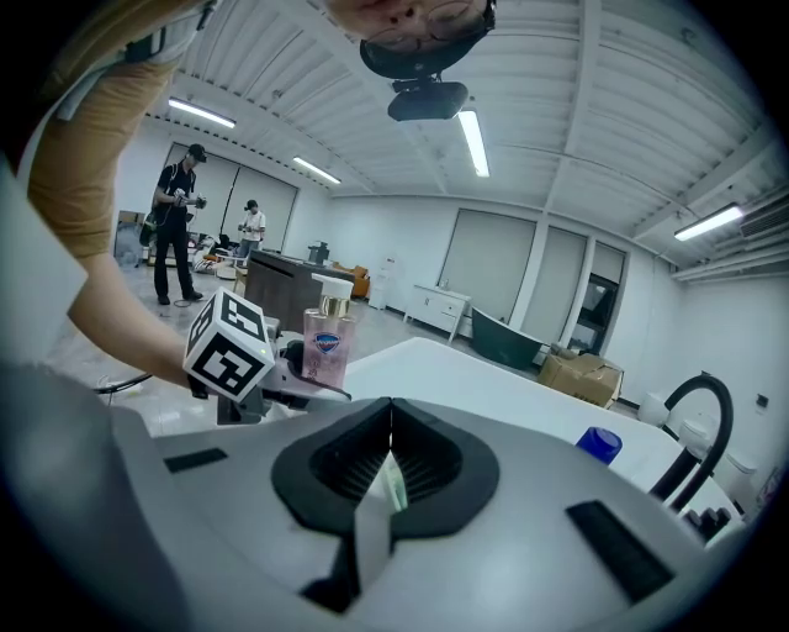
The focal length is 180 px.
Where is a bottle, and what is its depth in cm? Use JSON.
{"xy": [329, 326], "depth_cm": 20.2}
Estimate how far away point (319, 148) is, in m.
2.55
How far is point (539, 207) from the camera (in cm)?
237.2
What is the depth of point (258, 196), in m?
3.54
